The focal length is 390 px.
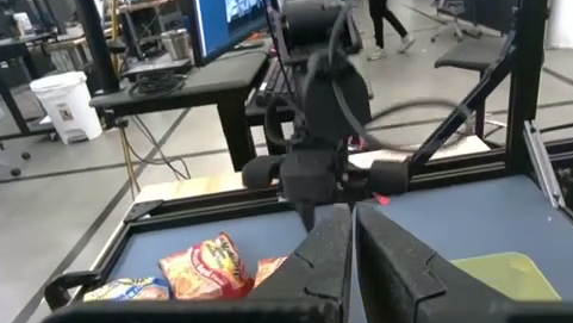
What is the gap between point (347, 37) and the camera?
37.9cm

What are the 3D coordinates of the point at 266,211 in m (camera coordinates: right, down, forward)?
(-0.036, 0.092, 0.717)

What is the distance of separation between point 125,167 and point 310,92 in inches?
124.88

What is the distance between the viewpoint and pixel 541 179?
60.5 cm

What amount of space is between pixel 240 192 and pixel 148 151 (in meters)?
2.791

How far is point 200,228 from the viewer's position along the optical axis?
71.4 cm

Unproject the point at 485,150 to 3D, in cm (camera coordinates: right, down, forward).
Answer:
(39.5, -2.1, 73.5)

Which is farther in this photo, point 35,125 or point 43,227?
point 35,125

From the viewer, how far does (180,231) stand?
0.714 m

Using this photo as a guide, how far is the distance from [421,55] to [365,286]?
4706 millimetres

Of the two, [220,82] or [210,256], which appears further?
[220,82]

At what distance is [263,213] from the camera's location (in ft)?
2.345

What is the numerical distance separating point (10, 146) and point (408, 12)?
5.268 meters

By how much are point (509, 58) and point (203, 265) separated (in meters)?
0.560

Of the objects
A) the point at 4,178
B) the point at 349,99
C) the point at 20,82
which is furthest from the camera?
the point at 20,82

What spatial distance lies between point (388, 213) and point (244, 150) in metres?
0.593

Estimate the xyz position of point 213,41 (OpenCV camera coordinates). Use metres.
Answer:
(-0.174, -0.291, 0.943)

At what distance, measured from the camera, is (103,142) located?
3802mm

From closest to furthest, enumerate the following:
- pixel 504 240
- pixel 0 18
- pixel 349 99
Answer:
pixel 349 99 → pixel 504 240 → pixel 0 18

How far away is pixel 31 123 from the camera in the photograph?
4300 millimetres

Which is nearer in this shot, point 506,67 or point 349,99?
point 349,99

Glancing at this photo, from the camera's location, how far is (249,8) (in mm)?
1137

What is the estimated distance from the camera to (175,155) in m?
3.164
